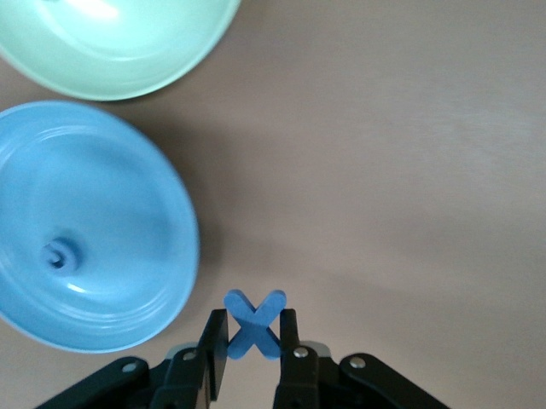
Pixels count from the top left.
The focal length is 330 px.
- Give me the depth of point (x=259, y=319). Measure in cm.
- Its depth is about 15.0 centimeters.
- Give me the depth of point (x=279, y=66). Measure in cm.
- Its depth is about 23.0 centimeters.
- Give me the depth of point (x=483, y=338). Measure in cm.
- Its depth is about 26.2 centimeters.
